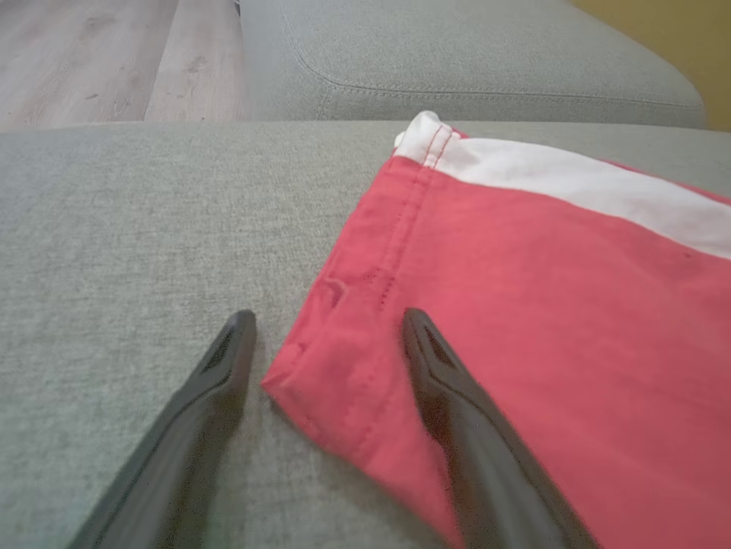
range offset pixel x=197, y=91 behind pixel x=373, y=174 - 83.9 centimetres
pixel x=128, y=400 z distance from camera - 8.2 centimetres
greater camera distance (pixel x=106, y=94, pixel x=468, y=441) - pixel x=106, y=94
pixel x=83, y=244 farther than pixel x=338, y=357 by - 2.6 centimetres
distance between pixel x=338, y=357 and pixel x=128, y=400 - 5.1 centimetres
